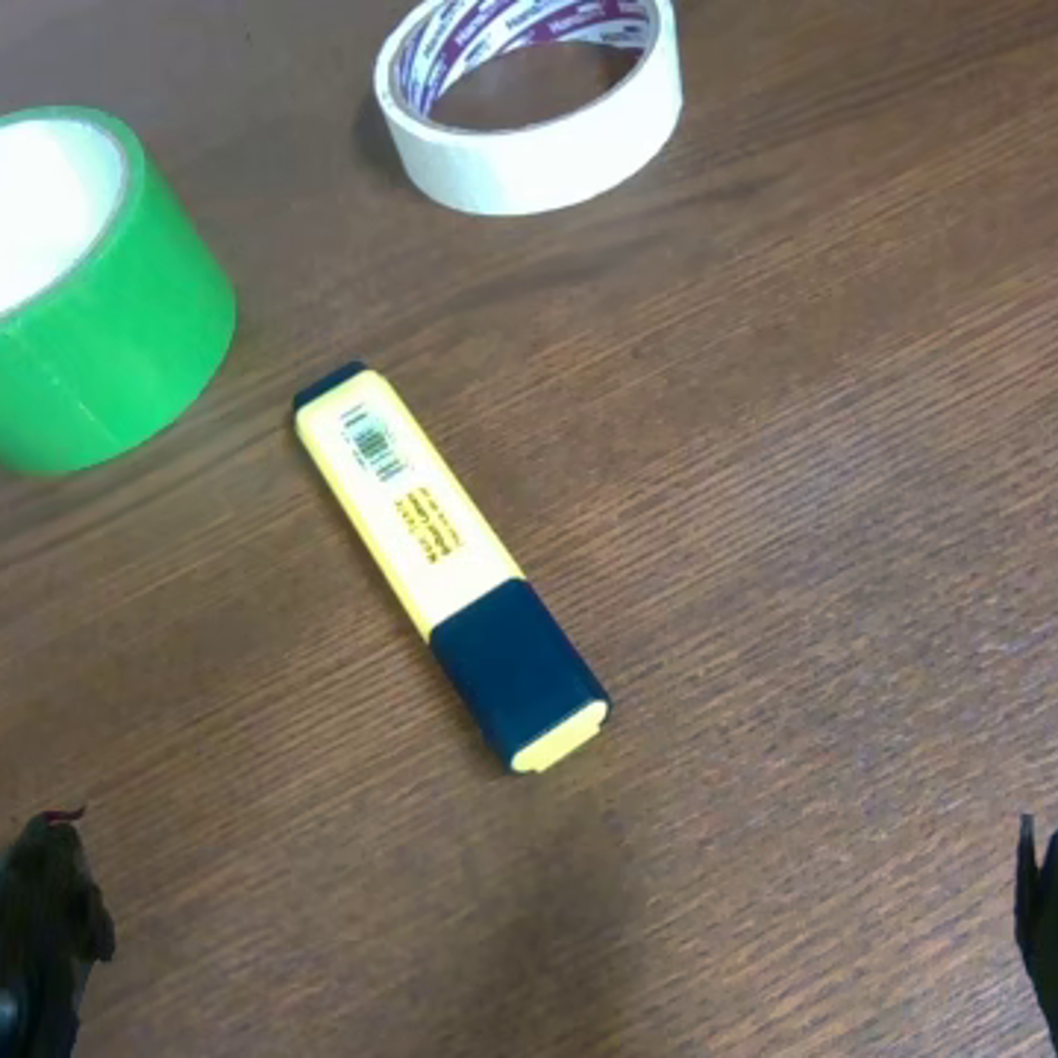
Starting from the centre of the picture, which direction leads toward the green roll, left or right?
left
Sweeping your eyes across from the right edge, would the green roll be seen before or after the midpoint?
after
